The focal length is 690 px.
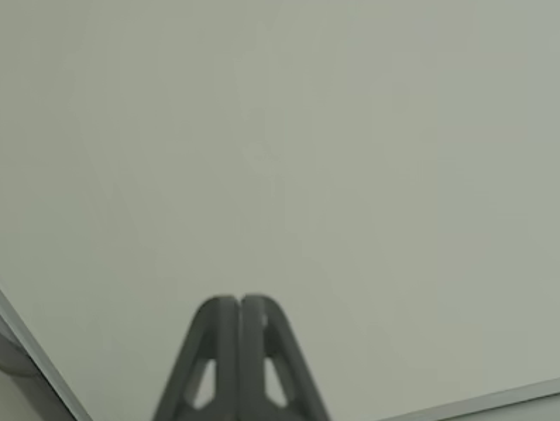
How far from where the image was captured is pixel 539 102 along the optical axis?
2.290ft

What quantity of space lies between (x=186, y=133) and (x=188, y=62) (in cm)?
7.3

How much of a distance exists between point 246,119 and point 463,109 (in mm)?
216

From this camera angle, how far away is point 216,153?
2.392 ft

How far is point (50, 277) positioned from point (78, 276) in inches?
1.37

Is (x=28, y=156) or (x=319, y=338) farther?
(x=319, y=338)

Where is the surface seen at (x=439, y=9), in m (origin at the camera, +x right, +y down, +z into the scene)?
(0.147, -0.185, 0.659)

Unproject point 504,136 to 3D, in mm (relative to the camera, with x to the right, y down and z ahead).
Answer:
(227, -74, 716)

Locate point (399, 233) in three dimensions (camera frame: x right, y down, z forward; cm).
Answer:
(13.3, 2.6, 77.1)

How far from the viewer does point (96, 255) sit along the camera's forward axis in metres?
0.789

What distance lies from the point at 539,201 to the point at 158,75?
1.374 ft

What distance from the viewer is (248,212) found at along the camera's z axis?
2.498 ft

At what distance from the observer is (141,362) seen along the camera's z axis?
2.844 feet

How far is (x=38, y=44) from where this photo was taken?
676 millimetres

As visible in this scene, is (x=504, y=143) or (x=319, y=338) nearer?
(x=504, y=143)

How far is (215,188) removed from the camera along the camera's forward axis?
0.748 meters

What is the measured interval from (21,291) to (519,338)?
60.4 centimetres

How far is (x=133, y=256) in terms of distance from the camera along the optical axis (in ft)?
2.595

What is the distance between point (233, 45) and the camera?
2.217 ft

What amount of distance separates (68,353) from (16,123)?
30.9 cm
